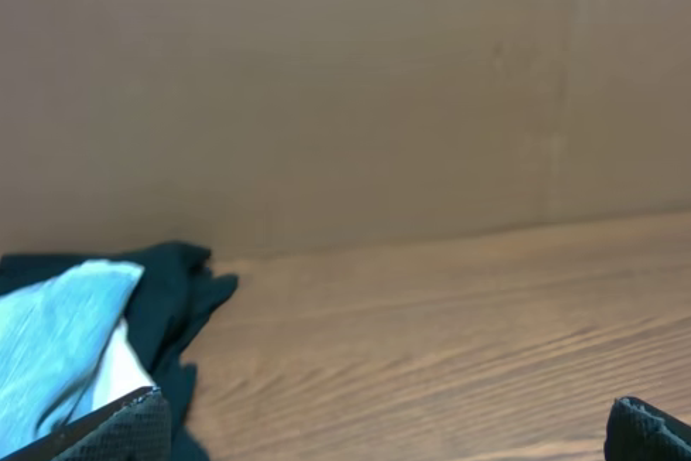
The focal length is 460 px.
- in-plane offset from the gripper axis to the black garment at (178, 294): Left by 21 centimetres and down by 17 centimetres
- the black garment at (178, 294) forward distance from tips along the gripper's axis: 32 centimetres
